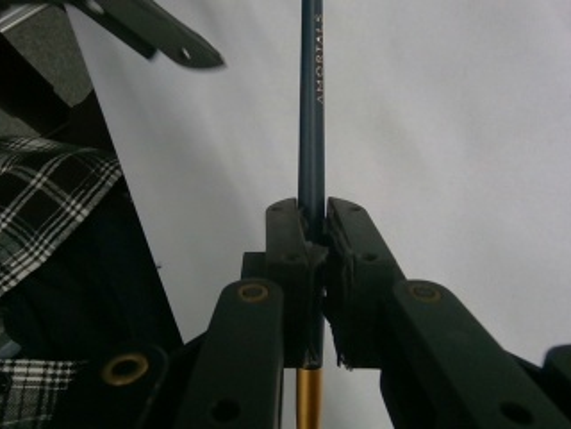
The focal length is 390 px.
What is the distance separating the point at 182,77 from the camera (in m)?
0.24

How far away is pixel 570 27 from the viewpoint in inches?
8.06

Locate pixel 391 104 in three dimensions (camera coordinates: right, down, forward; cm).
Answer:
(5.9, -6.1, 21.5)

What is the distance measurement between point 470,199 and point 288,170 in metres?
0.10

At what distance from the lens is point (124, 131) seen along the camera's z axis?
0.789 feet

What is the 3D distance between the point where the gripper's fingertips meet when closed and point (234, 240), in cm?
11.5

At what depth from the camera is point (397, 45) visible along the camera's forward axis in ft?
0.72

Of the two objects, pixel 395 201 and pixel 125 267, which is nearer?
pixel 395 201

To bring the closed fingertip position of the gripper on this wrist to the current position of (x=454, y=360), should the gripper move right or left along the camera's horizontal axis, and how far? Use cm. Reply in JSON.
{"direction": "right", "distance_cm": 1.8}

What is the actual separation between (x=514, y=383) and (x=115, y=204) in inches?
11.25

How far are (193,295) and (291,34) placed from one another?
6.44 inches

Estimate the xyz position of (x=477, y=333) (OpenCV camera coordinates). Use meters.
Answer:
(0.030, 0.019, 0.062)

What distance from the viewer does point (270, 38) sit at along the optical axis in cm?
23.2

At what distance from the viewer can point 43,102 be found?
16.73 inches

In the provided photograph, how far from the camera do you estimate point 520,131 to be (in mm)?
203

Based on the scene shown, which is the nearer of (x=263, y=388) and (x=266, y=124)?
(x=263, y=388)

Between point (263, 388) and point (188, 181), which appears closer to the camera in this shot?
point (263, 388)

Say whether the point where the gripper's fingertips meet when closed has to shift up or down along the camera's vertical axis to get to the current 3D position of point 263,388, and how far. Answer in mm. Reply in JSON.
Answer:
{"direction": "down", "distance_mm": 16}

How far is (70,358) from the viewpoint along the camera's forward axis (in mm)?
253

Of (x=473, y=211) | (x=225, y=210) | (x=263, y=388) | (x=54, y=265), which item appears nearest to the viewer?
(x=263, y=388)

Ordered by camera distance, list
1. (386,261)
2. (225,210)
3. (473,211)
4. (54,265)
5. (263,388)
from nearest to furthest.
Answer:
(263,388) → (386,261) → (473,211) → (225,210) → (54,265)

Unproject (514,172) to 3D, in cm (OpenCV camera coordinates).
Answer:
(11.7, -2.1, 20.1)

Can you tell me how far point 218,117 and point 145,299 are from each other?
137 mm

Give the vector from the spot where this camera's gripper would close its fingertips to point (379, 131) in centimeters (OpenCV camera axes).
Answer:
(4.5, -5.2, 10.2)

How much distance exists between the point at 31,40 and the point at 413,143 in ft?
4.33

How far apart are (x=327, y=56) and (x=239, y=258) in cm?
12.7

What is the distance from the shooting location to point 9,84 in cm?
38.9
